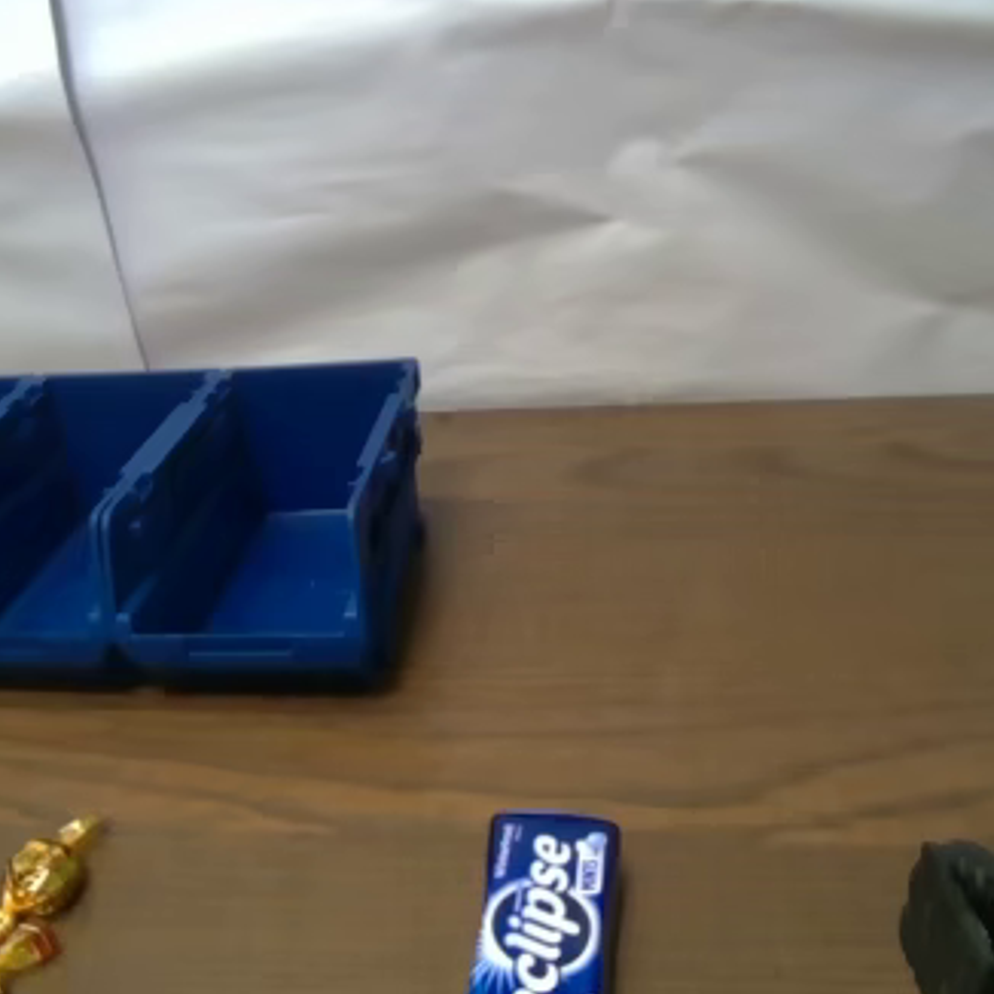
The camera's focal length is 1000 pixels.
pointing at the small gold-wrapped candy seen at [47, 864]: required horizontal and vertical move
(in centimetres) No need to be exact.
13 cm to the left, 17 cm down.
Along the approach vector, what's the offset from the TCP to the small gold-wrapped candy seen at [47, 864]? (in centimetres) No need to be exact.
Around 15 cm.
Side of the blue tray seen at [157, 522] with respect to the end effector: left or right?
Left.
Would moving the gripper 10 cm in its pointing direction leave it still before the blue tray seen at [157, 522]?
Yep.
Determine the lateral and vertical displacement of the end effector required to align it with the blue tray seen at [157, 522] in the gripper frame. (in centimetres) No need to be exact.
12 cm to the left, 11 cm down.
